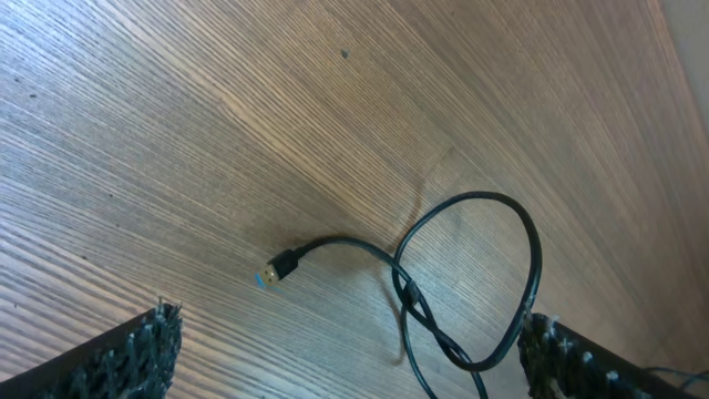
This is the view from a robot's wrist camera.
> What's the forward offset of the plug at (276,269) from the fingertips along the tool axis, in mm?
142mm
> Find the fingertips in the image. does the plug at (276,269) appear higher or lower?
higher
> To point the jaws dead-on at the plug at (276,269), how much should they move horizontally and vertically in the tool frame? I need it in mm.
57mm left, 88mm down
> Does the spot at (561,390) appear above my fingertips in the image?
no
